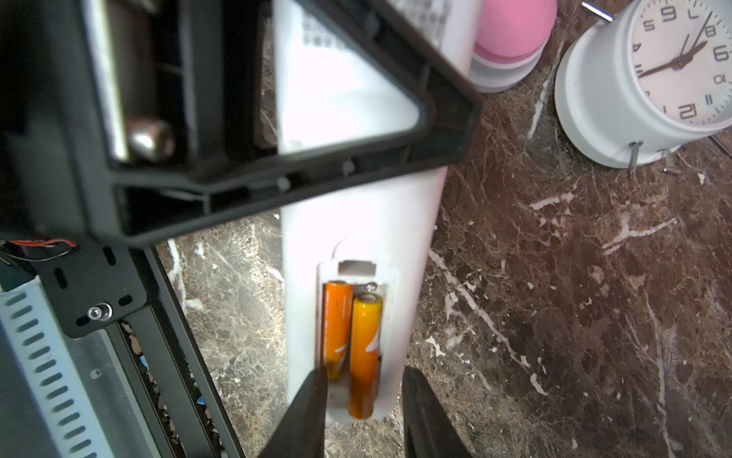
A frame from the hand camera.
Query: Suppose one were moved onto the camera's line of sight to the other, both keeping their distances. Which of the clock at column 649, row 79 or the long white remote control at column 368, row 221 would be blocked?
Result: the clock
Query: When the clock at column 649, row 79 is dragged toward the photo's centre, which side of it trails, right or left?
Result: right
Query: For a viewer looking at a mirror reflection of this photo, which item sits on the left-hand side, the clock at column 649, row 79 or the long white remote control at column 368, row 221?
Result: the clock
